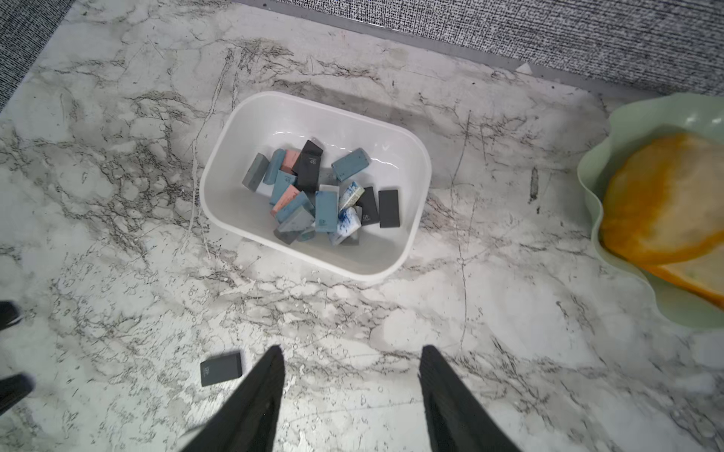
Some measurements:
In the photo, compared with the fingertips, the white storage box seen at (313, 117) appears higher.
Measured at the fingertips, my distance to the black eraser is 285 mm.
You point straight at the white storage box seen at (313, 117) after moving 53 mm left and 52 mm up.
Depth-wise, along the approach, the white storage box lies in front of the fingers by 280 mm.
